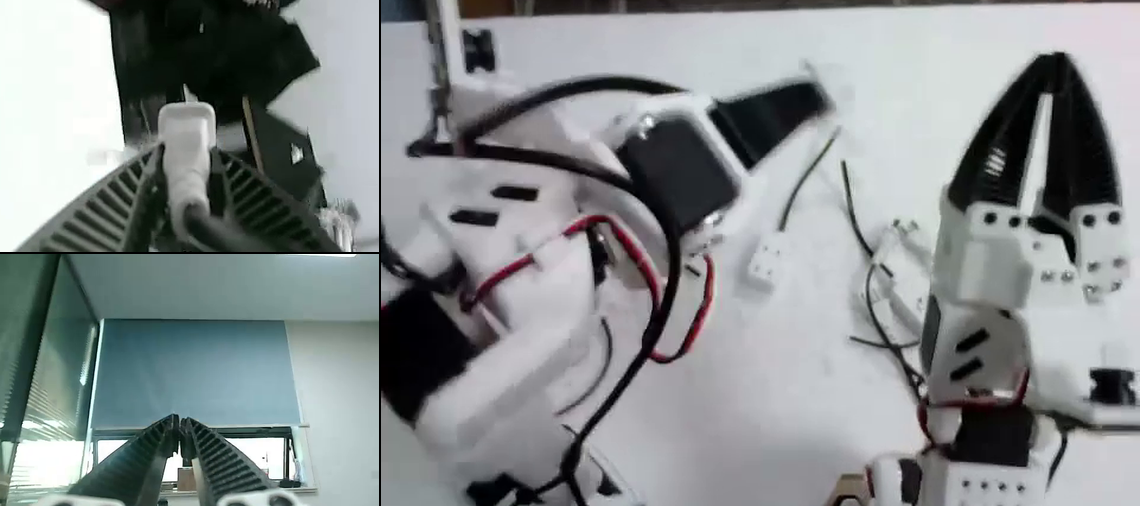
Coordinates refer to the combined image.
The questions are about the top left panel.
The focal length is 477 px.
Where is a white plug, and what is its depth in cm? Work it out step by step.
Location: (187, 136)
Edges: (163, 166), (210, 166)
Apparent size = 210 − 163 = 47 px
Physical size ≈ 1.1 cm
Depth = focal length × physical size / apparent size = 477 × 1.1 / 47 = 11.2 cm
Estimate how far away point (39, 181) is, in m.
0.573
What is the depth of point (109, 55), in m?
0.833
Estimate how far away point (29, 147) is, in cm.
57.6
